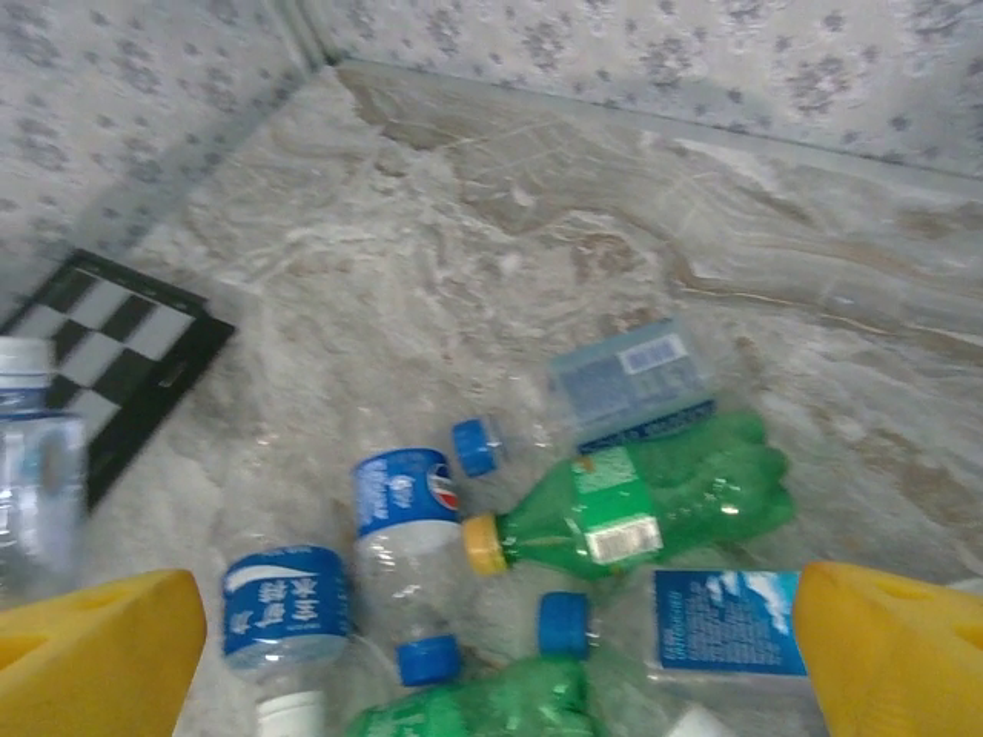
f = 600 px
[request] If a tool sits on the left side of the green bottle @ [612, 510] in the camera's view and pushes it sideways, will the green bottle @ [612, 510] move away from the gripper?
[reply] Yes
[request] If the Pocari Sweat bottle @ [284, 584] tows the green bottle @ [612, 510] behind it, which way is the pair heading in the image, right or left?
[reply] Left
